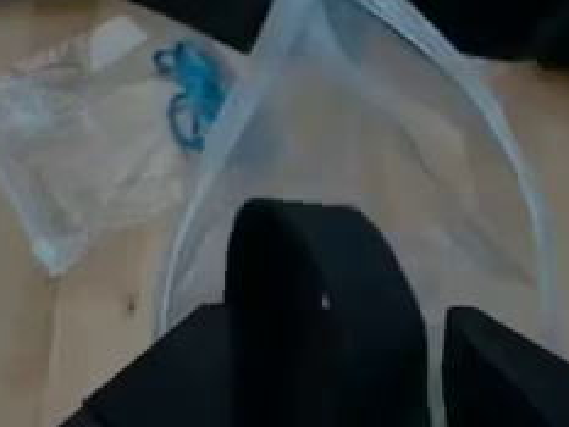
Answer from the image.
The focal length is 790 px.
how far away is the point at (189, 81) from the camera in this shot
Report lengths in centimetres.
46.3
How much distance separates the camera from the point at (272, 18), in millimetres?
129
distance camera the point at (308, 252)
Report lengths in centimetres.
10.6
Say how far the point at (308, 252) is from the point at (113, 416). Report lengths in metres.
0.041
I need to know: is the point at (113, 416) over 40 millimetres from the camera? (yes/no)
Yes.
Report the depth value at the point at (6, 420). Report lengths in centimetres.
35.6
